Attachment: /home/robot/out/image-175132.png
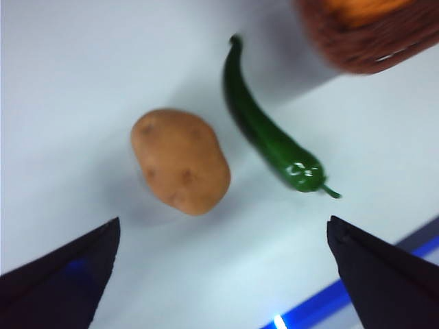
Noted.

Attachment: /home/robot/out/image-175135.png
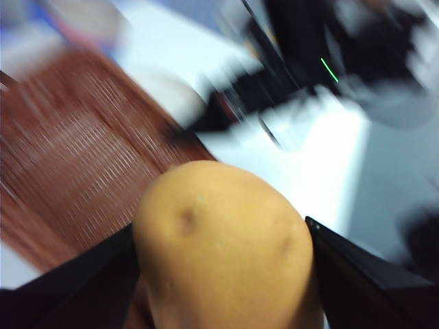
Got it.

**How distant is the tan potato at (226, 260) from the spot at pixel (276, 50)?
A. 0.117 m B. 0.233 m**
B

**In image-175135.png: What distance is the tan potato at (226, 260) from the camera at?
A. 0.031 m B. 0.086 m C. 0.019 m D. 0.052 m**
B

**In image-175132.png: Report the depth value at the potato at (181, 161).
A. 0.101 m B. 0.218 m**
B

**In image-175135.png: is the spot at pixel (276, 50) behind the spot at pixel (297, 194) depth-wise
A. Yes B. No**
B

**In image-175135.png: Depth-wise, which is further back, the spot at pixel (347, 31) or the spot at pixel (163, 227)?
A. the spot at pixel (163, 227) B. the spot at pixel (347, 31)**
B

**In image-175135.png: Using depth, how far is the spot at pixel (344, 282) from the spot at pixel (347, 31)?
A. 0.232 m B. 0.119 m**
A

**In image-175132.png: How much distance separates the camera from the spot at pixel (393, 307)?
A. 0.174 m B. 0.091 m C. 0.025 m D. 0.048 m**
B

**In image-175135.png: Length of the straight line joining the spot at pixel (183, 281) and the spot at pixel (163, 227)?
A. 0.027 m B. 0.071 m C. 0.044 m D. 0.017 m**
D

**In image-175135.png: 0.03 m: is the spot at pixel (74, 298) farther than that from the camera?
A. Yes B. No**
A

